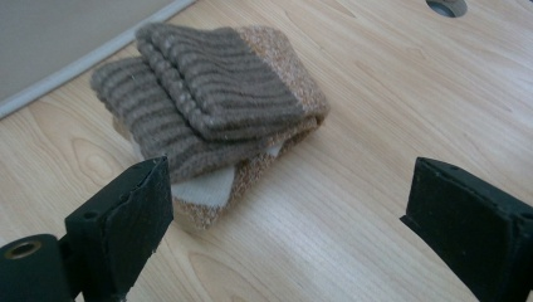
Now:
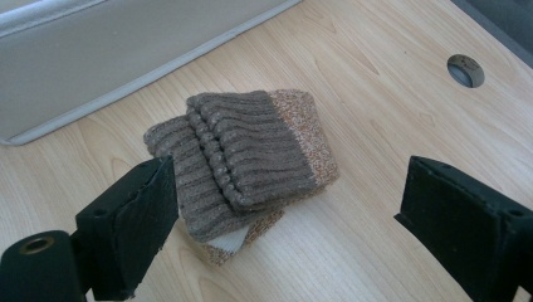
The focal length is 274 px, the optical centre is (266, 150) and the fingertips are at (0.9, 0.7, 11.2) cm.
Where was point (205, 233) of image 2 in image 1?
[173, 170]
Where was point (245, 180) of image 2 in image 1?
[213, 98]
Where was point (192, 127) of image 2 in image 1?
[146, 62]
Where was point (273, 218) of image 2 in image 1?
[261, 166]
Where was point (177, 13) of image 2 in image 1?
out of view
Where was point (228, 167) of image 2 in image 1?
[191, 92]
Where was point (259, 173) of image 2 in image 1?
[230, 94]
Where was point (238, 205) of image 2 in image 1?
[208, 130]
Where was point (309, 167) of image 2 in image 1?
[293, 95]
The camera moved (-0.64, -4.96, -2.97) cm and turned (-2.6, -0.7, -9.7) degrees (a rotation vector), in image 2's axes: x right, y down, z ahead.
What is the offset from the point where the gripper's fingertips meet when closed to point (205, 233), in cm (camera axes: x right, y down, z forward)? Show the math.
In image 1: (173, 170)
Lens distortion: small
Corrected for the turn = (173, 170) rotated by (2.6, 0.7, 9.7) degrees = (176, 142)
Disparity in y = 142 − 233 = -91 px
Pixels from centre = 142 − 150 = -8 px
Depth = (focal length × move down − pixels from centre × move ahead) / disparity = (274 × (-4.96) − (-8) × (-2.97)) / (-91) = (-1359.04 − 23.76) / (-91) = -1382.8 / (-91) = 15.2 cm
Right of the camera = (x − centre x) × depth / focal length = (205 − 266) × 15.2 / 274 = -3.4 cm
Down from the camera = (y − centre y) × depth / focal length = (233 − 150) × 15.2 / 274 = 4.6 cm
From the fingertips = (right, down, depth) − fingertips = (-3.4, 4.6, 15.2) − (0.9, 0.7, 11.2) = (-4.3, 3.9, 4.0) cm
If I closed now, would that point be between the fingertips? no
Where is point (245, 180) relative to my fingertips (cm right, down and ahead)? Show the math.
In image 1: (213, 98)
Lens distortion: small
Corrected for the turn = (213, 98) rotated by (2.6, 0.7, 9.7) degrees = (227, 77)
Disparity in y = 77 − 180 = -103 px
Pixels from centre = 77 − 150 = -73 px
Depth = (focal length × move down − pixels from centre × move ahead) / disparity = (274 × (-4.96) − (-73) × (-2.97)) / (-103) = (-1359.04 − 216.81) / (-103) = -1575.85 / (-103) = 15.3 cm
Right of the camera = (x − centre x) × depth / focal length = (245 − 266) × 15.3 / 274 = -1.2 cm
Down from the camera = (y − centre y) × depth / focal length = (180 − 150) × 15.3 / 274 = 1.7 cm
From the fingertips = (right, down, depth) − fingertips = (-1.2, 1.7, 15.3) − (0.9, 0.7, 11.2) = (-2.1, 1.0, 4.1) cm
If I closed now, would that point be between the fingertips? no
